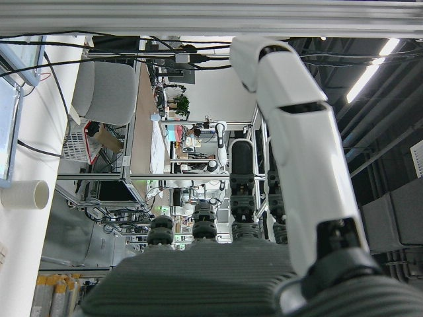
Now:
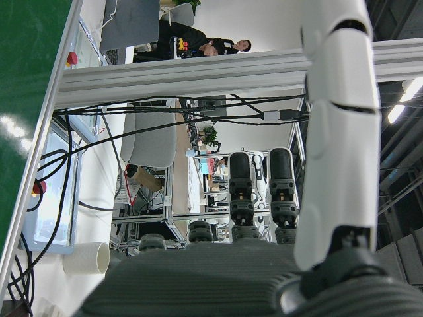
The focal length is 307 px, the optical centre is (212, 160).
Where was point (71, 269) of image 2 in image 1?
[8, 202]
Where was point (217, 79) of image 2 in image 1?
[133, 19]
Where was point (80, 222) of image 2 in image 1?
[21, 162]
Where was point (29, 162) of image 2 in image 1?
out of view
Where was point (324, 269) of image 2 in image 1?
on the gripper
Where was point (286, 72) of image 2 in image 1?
[195, 19]
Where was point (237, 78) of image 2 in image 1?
[151, 20]
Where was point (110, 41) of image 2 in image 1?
out of view
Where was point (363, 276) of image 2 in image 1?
on the gripper
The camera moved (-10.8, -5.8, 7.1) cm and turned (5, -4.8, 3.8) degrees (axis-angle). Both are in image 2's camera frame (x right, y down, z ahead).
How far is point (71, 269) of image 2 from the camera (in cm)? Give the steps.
Match in image 1: (8, 202)
Lens distortion: small
With the camera's turn undone = (8, 202) rotated by (-5, 4.8, -3.8) degrees = (44, 239)
Disparity in y = 239 − 269 = -30 px
Pixels from centre = 239 − 160 = 79 px
Depth = (focal length × move down − pixels from centre × move ahead) / disparity = (307 × (-5.8) − 79 × 7.1) / (-30) = (-1780.6 − 560.9) / (-30) = -2341.5 / (-30) = 78.0 cm
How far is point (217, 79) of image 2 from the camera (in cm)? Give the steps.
Match in image 1: (133, 19)
Lens distortion: small
With the camera's turn undone = (133, 19) rotated by (-5, 4.8, -3.8) degrees = (154, 57)
Disparity in x = 154 − 217 = -63 px
Pixels from centre = 154 − 212 = -58 px
Depth = (focal length × move right − pixels from centre × move ahead) / disparity = (307 × (-10.8) − (-58) × 7.1) / (-63) = (-3315.6 − (-411.8)) / (-63) = -2903.8 / (-63) = 46.1 cm
